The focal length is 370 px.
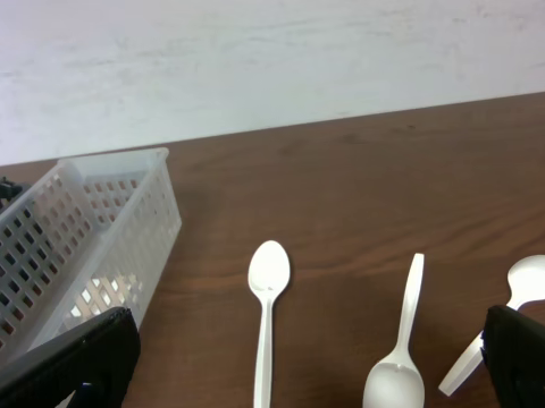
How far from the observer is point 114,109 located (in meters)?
0.593

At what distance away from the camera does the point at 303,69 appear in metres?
0.550

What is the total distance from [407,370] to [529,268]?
0.142m

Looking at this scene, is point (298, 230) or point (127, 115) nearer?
point (298, 230)

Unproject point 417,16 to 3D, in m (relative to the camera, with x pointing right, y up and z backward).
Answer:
(0.207, 0.268, -0.506)

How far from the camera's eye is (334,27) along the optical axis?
1.693 ft

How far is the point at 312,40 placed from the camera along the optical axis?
527 millimetres

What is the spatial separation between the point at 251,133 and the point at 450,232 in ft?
1.247

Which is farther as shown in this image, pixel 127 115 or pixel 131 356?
pixel 127 115

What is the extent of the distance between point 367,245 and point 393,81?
1.067 feet

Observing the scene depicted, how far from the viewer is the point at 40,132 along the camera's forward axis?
0.619 metres

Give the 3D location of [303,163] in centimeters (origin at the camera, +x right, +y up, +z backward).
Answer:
(4.5, 5.6, -51.1)

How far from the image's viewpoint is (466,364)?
24.2 centimetres

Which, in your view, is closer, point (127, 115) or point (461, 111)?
point (461, 111)

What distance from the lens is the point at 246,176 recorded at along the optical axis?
1.672ft

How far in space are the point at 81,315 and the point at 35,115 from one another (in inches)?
18.38

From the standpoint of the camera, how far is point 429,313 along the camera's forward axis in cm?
28.1

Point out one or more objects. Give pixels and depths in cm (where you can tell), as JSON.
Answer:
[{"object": "white basket", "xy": [68, 272]}, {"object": "spoons", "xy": [265, 317], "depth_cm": 30.8}]
